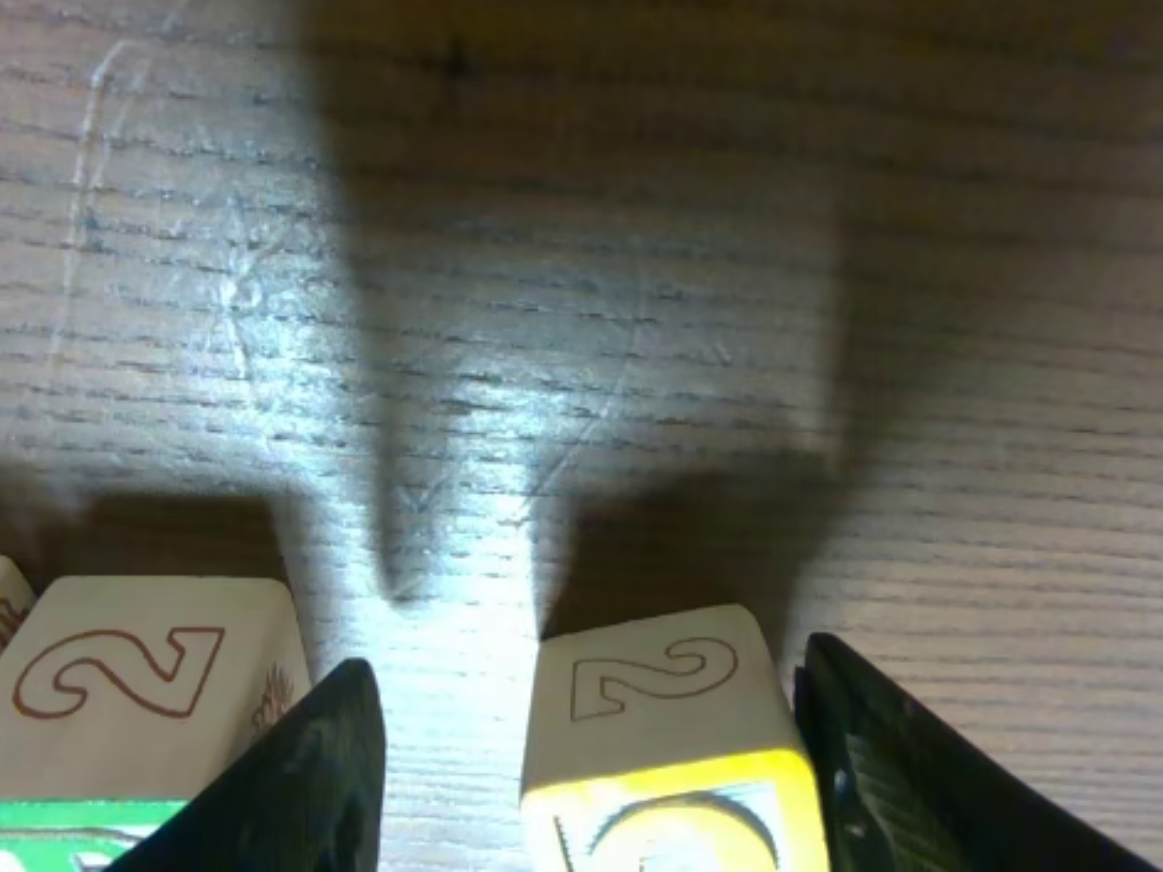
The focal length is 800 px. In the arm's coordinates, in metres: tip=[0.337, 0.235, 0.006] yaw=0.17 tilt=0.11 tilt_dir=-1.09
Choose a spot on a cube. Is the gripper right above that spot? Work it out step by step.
Cube: at (667, 771)
Spot straight below the gripper: (568, 718)
Error right in the picture ~ 0.010 m
Error up in the picture ~ 0.000 m
Picture right, in the arm's axes = (cos(yaw), sin(yaw)) = (cos(0.17), sin(0.17)) = (0.986, 0.169)
Picture up, in the arm's axes = (-sin(yaw), cos(yaw)) = (-0.169, 0.986)
Move = error right * picture right + error up * picture up = 0.010 * (0.986, 0.169) + 0.000 * (-0.169, 0.986) = (0.010, 0.002) m
Goal = tip + move = (0.337, 0.235) + (0.010, 0.002) = (0.347, 0.237) m
Length of the move = sqrt(0.010**2 + 0.002**2) = 0.010 m
Lined up (within 0.02 m)? 0.010 < 0.02, so yes
